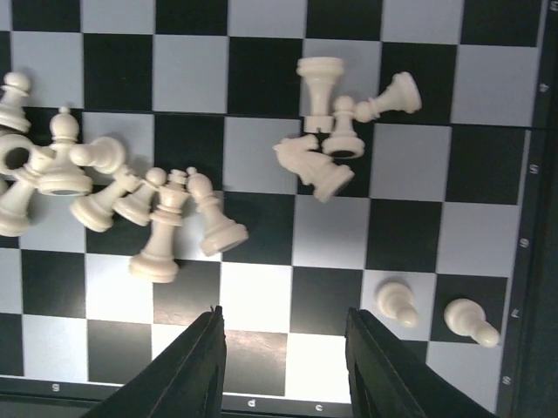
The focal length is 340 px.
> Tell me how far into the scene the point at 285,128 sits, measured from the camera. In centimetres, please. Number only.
14.4
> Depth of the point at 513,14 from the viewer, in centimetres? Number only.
13.6
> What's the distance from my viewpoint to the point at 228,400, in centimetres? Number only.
16.0
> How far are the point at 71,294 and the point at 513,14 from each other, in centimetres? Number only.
22.5
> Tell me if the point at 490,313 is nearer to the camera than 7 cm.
no
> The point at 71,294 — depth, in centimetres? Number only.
15.7
